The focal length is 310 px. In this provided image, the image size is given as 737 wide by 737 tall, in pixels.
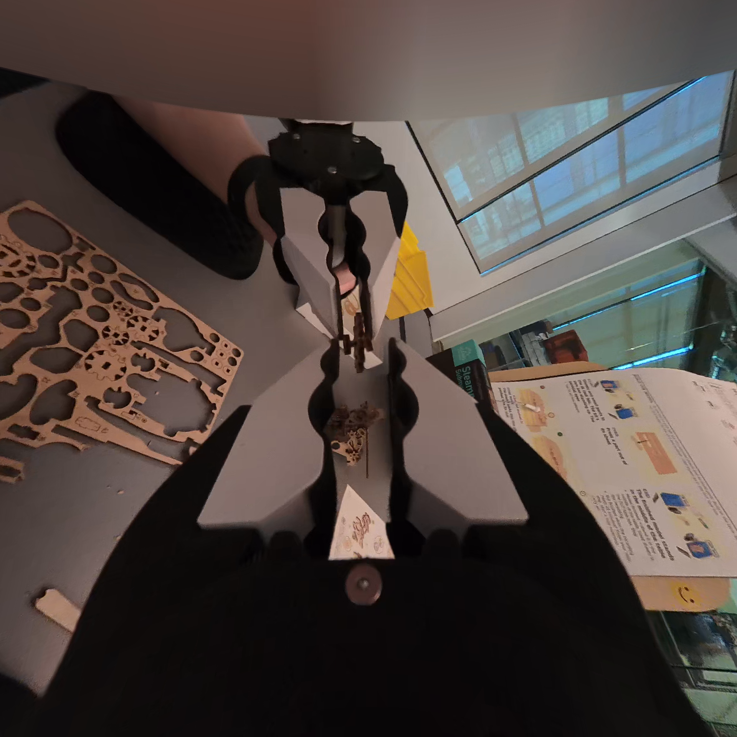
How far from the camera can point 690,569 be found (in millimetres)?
346

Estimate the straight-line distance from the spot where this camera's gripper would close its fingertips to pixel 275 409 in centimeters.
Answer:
7.1

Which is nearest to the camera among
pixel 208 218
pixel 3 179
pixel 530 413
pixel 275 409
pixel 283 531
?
pixel 283 531

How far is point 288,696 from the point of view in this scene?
4.0 cm

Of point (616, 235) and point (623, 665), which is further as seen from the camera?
point (616, 235)

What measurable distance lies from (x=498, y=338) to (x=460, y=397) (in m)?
4.206

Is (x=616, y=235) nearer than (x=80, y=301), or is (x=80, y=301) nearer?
(x=80, y=301)

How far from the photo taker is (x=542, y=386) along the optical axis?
52.5 centimetres

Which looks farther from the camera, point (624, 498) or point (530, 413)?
point (530, 413)

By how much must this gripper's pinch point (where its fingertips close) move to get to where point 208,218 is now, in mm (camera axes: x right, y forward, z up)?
(-168, 174, 146)

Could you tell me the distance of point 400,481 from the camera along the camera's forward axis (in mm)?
72

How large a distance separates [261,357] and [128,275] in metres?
0.136

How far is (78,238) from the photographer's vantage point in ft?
0.761

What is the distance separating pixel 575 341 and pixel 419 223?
7.602ft

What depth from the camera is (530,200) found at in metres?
2.894

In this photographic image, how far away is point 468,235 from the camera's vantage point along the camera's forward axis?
10.342 ft

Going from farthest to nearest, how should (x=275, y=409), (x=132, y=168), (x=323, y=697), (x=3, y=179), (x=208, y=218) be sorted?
(x=208, y=218)
(x=132, y=168)
(x=3, y=179)
(x=275, y=409)
(x=323, y=697)

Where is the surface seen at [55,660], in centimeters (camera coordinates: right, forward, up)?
(-15.9, 15.7, -14.9)

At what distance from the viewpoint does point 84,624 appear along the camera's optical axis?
4.9 cm

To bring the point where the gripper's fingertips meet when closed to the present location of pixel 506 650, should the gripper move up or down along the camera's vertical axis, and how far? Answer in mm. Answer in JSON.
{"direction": "down", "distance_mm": 53}

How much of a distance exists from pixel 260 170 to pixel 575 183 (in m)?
3.579

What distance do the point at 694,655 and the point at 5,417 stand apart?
21.081 ft

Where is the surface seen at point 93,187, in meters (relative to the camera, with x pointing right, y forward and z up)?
(-0.228, 0.256, 0.150)

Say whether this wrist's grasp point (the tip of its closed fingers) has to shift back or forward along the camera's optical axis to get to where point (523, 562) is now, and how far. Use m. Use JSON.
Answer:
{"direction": "back", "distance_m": 0.097}

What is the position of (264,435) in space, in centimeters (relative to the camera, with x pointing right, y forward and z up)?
(-2.8, 8.3, -1.8)

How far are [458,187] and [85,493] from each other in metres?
3.276

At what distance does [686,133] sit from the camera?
248.3 centimetres
